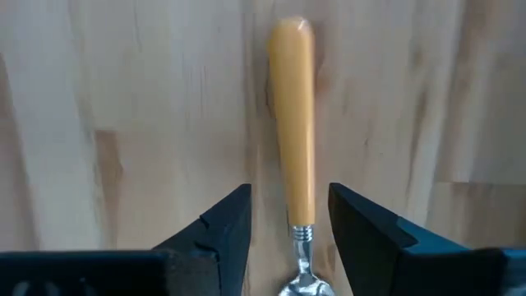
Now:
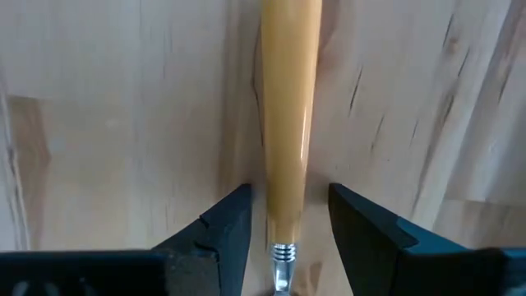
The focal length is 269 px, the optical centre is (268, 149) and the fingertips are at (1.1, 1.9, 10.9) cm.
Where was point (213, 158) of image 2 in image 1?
[240, 165]
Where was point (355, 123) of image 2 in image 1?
[349, 126]
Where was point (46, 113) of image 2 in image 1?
[120, 140]
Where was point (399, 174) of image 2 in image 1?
[391, 164]
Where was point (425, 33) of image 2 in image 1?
[393, 52]
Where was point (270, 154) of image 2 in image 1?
[284, 164]
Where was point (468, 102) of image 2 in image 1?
[439, 100]
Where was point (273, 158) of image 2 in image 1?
[286, 166]
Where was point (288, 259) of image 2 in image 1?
[306, 239]
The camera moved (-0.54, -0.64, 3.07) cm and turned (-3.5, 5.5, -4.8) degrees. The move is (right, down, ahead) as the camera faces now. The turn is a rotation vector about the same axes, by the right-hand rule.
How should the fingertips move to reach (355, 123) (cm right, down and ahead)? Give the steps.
Match in image 1: (349, 126)
Lens distortion: small
Corrected for the turn = (349, 126) rotated by (3.5, -5.5, 4.8) degrees = (324, 116)
Disparity in x = 324 - 355 = -31 px
Pixels from centre = 324 - 268 = 56 px
Depth = (focal length · move right - pixels from centre · move ahead) / disparity = (269 · (-0.54) - 56 · 3.07) / (-31) = (-145.26 - 171.92) / (-31) = -317.18 / (-31) = 10.2 cm
Right of the camera = (x - centre x) · depth / focal length = (355 - 268) · 10.2 / 269 = 3.3 cm
Down from the camera = (y - centre y) · depth / focal length = (123 - 149) · 10.2 / 269 = -1.0 cm
From the fingertips = (right, down, depth) - fingertips = (3.3, -1.0, 10.2) - (1.1, 1.9, 10.9) = (2.2, -2.9, -0.7) cm
Between the fingers? no
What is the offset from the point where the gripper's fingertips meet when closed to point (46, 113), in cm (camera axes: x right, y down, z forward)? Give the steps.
Match in image 1: (120, 140)
Lens distortion: small
Corrected for the turn = (120, 140) rotated by (3.5, -5.5, 4.8) degrees = (86, 108)
Disparity in x = 86 - 46 = 40 px
Pixels from centre = 86 - 268 = -182 px
Depth = (focal length · move right - pixels from centre · move ahead) / disparity = (269 · (-0.54) - (-182) · 3.07) / 40 = (-145.26 - (-558.74)) / 40 = 413.48 / 40 = 10.3 cm
Right of the camera ≈ -8.7 cm
Down from the camera ≈ -1.4 cm
From the fingertips = (right, down, depth) - fingertips = (-8.7, -1.4, 10.3) - (1.1, 1.9, 10.9) = (-9.8, -3.3, -0.6) cm
Between the fingers? no
